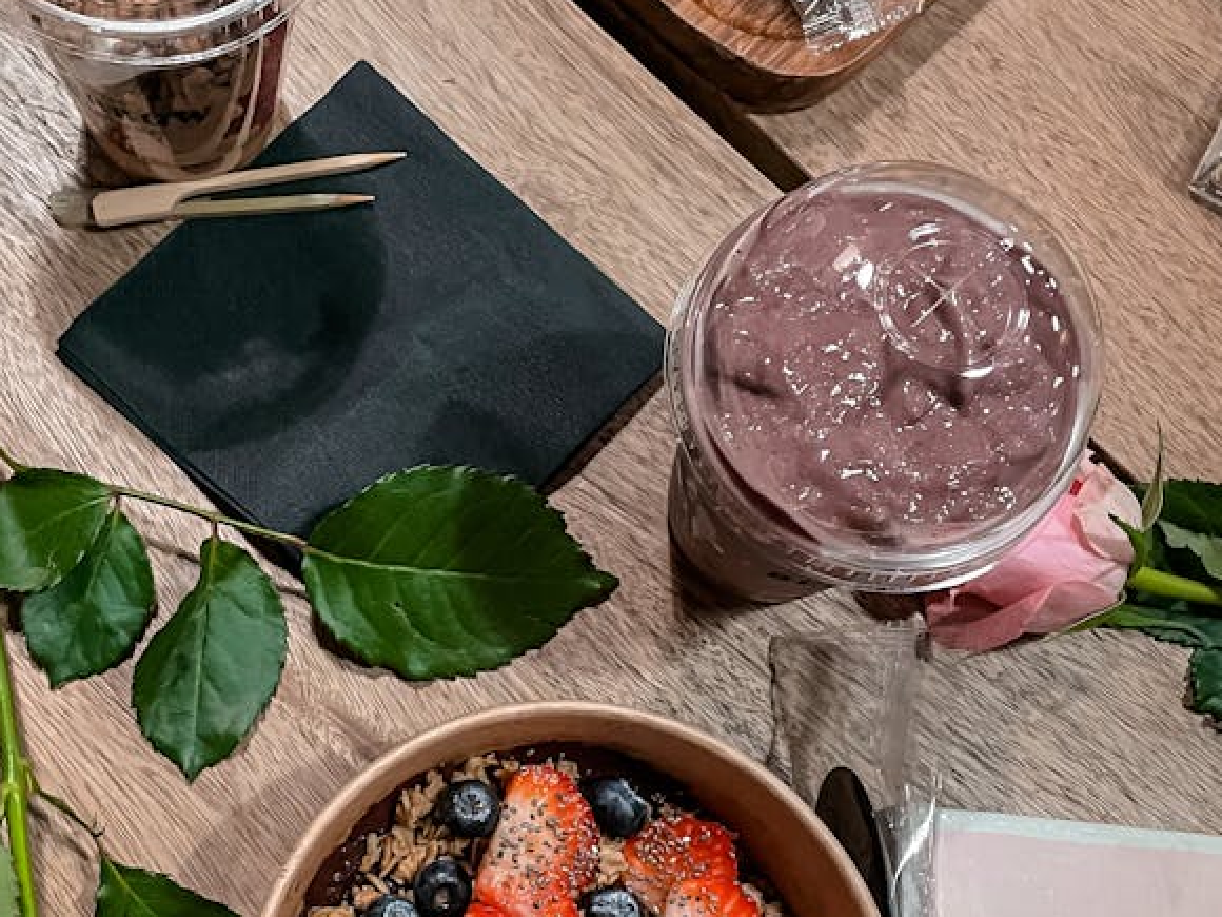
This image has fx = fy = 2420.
Question: The black paper napkin at [365, 329]: how wide (mm)? Leave out the unit.
Answer: 106

Question: Work out how long the black paper napkin at [365, 329] is. I need it in mm. Leave out the unit.
Answer: 154

Question: How far should the jaws open to grab the clear dome lid at [890, 367] (mm)? Leave out the unit.
Answer: 99

Question: If I'm looking through this camera, how far away is the wooden stick at [224, 182] (mm)? Leave out the unit.
Answer: 642

Question: From the camera, how far is the clear dome lid at [890, 367] (mm)? Leave out the unit.
Answer: 578

Question: Could you estimate how far the black paper napkin at [365, 329] is from the camera (mm)? Leave out the unit.
Answer: 644

